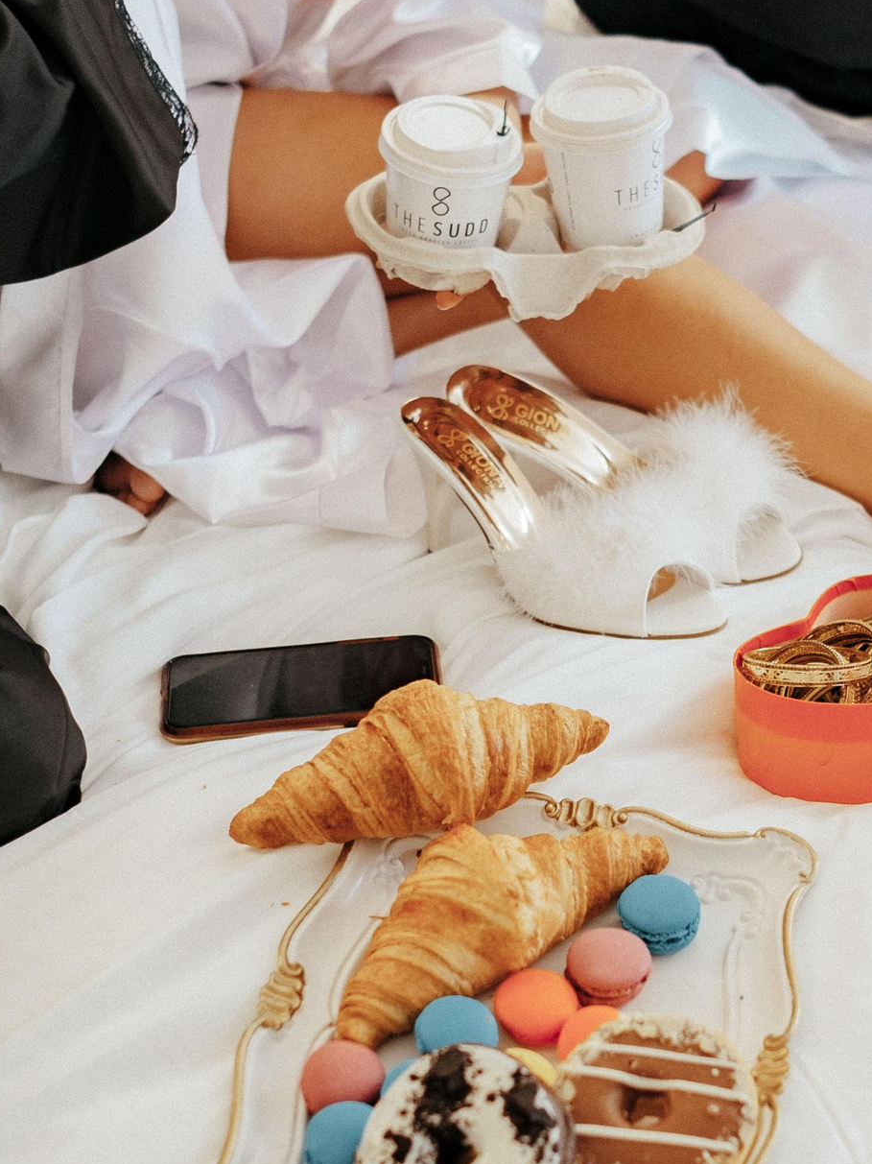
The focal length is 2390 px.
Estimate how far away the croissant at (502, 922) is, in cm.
114.7
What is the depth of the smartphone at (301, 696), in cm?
136.0
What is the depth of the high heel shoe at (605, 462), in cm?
148.6
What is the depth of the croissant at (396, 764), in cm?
124.3
